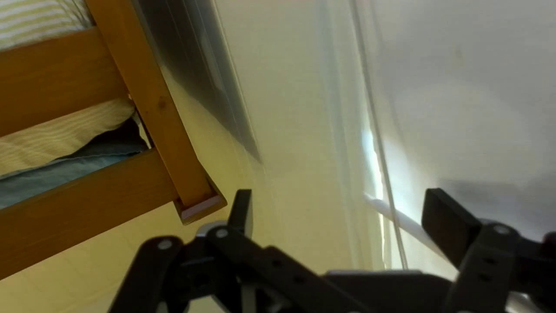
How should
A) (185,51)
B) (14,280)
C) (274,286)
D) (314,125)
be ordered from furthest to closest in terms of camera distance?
(14,280) > (185,51) > (314,125) > (274,286)

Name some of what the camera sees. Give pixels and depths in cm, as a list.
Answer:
- curtain railing [411,225]: 18.1 cm

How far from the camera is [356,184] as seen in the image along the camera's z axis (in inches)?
8.40

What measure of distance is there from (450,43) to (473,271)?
8.0cm

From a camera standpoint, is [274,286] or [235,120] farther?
[235,120]

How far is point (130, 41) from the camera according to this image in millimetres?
329

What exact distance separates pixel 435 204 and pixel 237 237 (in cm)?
9.4

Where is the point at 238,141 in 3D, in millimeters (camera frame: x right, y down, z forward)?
(-71, -28, 541)

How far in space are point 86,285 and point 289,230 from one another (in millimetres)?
1563

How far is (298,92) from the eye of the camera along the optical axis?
22.0cm

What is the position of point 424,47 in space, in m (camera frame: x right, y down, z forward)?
(0.058, -0.044, 0.127)

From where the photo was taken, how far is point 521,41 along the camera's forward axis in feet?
0.316

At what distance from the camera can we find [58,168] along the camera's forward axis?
490 millimetres

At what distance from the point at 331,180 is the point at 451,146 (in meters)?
0.108

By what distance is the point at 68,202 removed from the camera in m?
0.371

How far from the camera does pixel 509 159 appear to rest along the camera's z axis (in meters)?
0.118

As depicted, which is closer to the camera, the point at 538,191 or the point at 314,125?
the point at 538,191

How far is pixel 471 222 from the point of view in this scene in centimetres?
12.5
